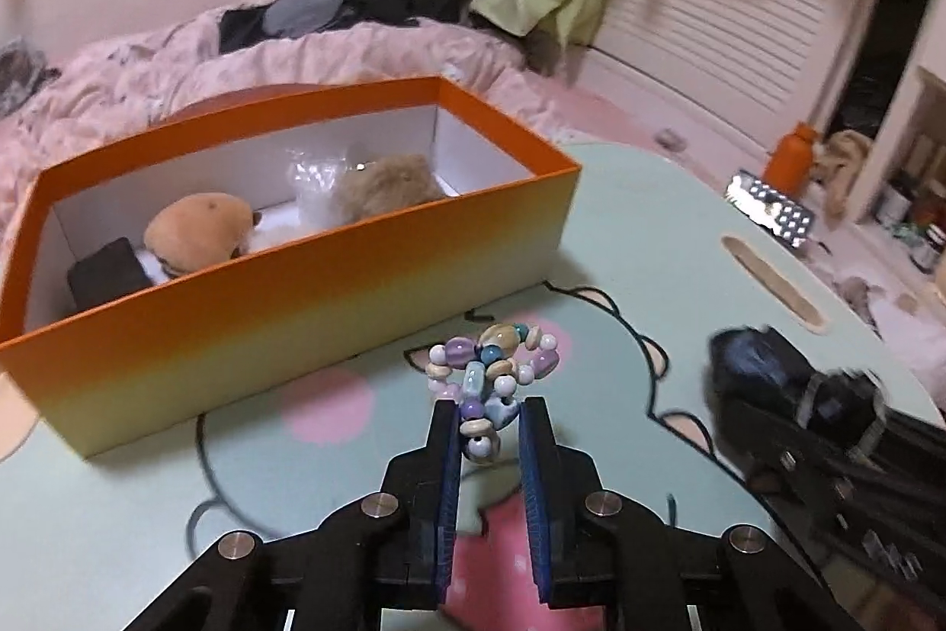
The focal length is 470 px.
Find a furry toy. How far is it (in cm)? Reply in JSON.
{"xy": [387, 186], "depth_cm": 21.4}
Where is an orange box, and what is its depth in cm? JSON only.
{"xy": [307, 293], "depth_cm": 14.6}
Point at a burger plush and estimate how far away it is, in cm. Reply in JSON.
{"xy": [204, 232], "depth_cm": 18.7}
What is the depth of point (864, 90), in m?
0.569
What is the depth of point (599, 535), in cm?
7.0
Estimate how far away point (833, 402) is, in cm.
12.9
